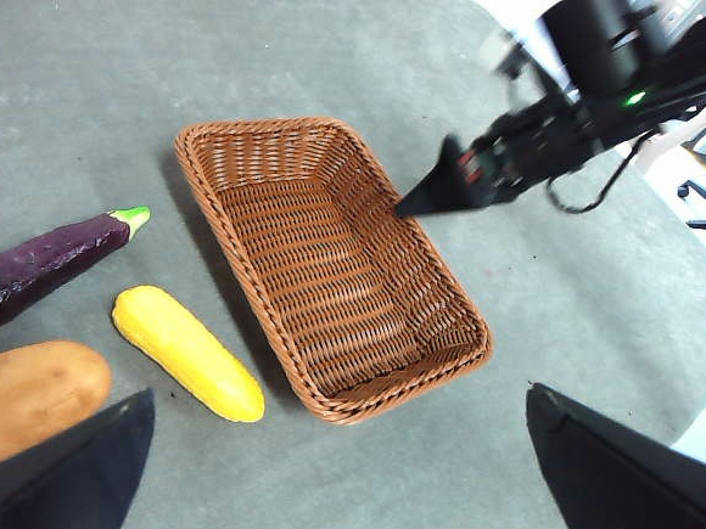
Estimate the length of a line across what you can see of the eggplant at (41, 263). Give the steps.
Real span ≈ 4.0 cm
Endpoints: (31, 238), (53, 289)
Span in the image = √((53 - 31)² + (289 - 238)²) = 56 px
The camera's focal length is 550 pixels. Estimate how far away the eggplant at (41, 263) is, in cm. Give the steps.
Distance from the camera = focal length × real span / span in the image = 550 × 4.0 / 56 = 39.3 cm
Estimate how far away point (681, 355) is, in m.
0.684
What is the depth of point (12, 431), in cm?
31.5
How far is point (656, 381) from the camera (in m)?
0.638
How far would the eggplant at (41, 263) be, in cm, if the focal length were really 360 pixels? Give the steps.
Distance from the camera = focal length × real span / span in the image = 360 × 4.0 / 56 = 25.7 cm
